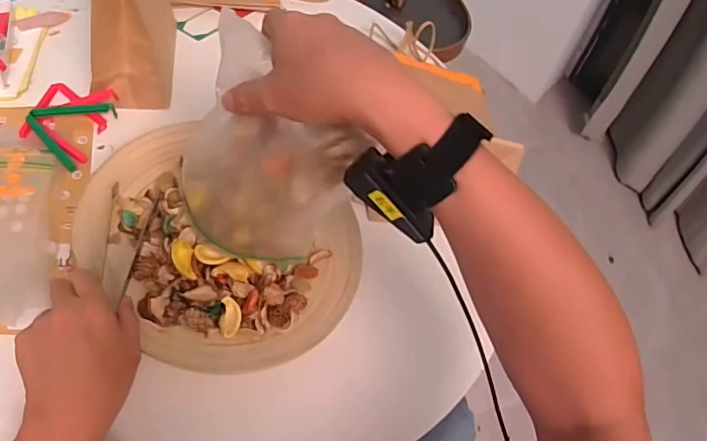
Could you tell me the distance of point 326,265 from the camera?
0.553 metres

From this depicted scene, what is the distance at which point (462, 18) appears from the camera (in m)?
1.339

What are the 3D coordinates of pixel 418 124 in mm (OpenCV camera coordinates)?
(41, -55, 311)

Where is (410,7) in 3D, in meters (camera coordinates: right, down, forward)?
(0.182, -0.539, 1.318)

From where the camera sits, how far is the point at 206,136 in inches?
17.97

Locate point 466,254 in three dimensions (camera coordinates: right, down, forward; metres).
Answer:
(0.074, 0.021, 0.339)

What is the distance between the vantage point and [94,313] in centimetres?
36.3

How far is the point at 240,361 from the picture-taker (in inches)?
18.33

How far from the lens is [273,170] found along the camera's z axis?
0.438m

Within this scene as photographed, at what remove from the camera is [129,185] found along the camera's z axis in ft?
1.760

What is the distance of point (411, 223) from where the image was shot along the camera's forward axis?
36.8 cm

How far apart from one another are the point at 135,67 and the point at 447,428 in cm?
59.8

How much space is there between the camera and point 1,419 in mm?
392

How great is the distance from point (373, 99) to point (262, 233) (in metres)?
0.218
